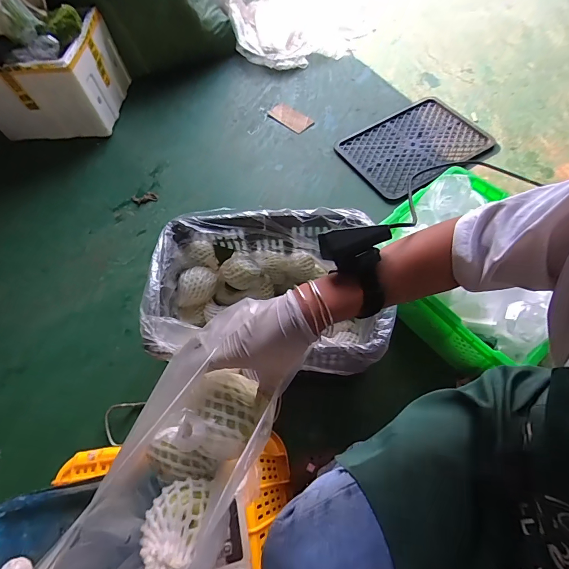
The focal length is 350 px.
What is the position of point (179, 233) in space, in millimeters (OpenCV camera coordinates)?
(-256, -123, 844)

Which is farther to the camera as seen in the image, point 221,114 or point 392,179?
point 221,114

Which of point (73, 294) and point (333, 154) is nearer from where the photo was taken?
point (73, 294)

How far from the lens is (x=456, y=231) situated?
38.1 centimetres

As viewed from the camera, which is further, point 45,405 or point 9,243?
point 9,243

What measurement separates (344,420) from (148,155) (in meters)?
1.244

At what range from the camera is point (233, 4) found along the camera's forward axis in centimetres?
172.8

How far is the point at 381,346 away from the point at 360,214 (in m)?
0.309

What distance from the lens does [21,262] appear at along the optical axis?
45.39 inches

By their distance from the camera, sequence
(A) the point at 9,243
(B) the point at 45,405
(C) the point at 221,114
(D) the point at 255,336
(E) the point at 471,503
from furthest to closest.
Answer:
(C) the point at 221,114 → (A) the point at 9,243 → (B) the point at 45,405 → (E) the point at 471,503 → (D) the point at 255,336

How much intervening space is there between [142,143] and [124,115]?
0.911 ft

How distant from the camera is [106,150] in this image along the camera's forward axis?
1489 mm

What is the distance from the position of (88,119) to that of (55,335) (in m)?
0.893

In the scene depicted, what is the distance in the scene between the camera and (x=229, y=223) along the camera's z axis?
844 mm

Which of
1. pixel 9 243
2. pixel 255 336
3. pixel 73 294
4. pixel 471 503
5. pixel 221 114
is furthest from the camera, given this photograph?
pixel 221 114

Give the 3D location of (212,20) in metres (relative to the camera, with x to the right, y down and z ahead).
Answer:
(-0.348, -1.277, 1.679)

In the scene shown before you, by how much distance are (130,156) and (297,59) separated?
89.8 cm

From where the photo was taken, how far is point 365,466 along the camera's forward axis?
43.0 cm

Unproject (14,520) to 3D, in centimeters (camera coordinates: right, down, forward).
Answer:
(-35.9, 31.4, 46.3)

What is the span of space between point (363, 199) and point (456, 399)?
0.861 metres

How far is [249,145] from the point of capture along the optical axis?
1428mm

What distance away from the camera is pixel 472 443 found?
1.396 ft

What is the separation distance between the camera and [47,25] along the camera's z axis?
130.7cm
